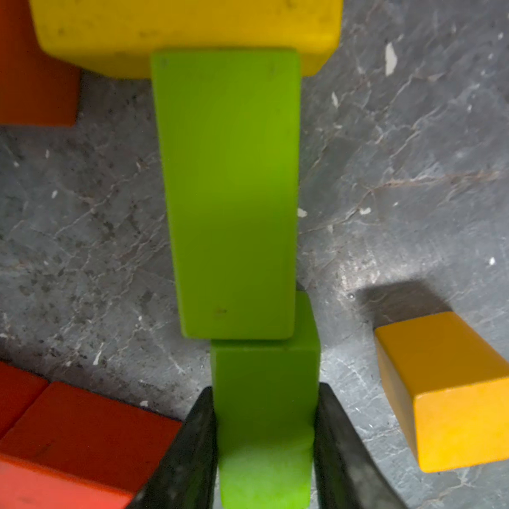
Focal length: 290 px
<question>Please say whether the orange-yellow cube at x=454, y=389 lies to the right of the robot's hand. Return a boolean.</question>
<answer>true</answer>
